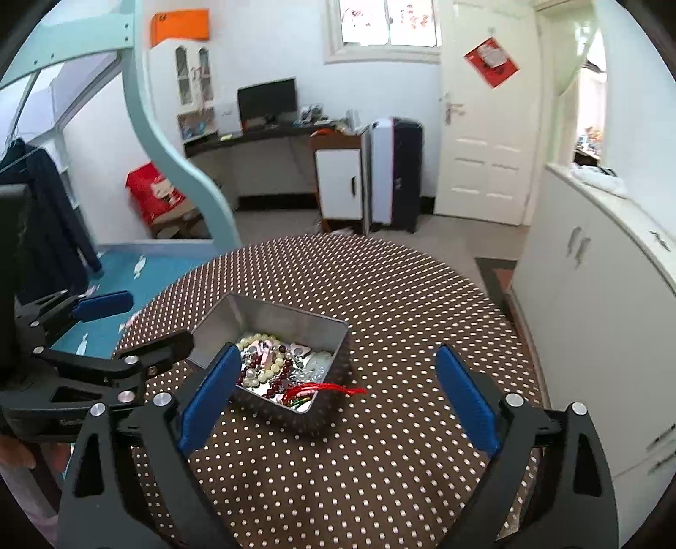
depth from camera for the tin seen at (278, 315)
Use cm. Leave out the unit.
26.5
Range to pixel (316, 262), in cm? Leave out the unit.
42.8
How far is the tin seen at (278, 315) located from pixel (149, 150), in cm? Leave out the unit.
86.9
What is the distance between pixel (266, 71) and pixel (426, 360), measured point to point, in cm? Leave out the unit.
231.0
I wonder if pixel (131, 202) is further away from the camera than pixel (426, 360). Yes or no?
yes
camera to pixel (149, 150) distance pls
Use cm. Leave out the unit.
66.4
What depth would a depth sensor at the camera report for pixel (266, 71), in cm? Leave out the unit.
159.2
